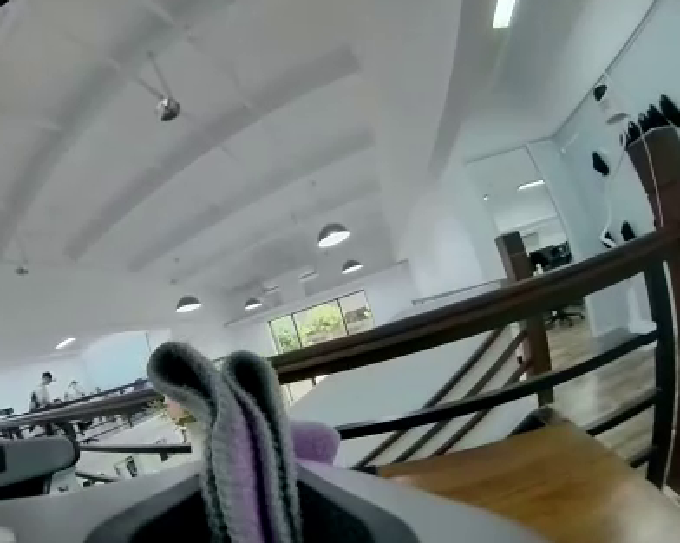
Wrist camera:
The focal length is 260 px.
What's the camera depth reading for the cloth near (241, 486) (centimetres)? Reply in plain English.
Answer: About 6cm from the camera.
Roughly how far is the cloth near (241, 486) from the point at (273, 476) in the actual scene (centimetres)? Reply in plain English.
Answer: ~1cm
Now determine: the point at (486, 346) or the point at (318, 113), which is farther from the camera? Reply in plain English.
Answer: The point at (318, 113) sits farther back.
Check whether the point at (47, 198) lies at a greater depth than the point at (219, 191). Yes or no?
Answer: no
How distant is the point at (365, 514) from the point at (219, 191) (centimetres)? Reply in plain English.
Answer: 489cm
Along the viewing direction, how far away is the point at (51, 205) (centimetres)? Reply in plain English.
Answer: Roughly 247cm from the viewpoint.
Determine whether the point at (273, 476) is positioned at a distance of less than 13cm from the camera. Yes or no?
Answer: yes
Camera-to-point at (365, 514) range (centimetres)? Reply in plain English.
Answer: The camera is 5cm from the point at (365, 514).
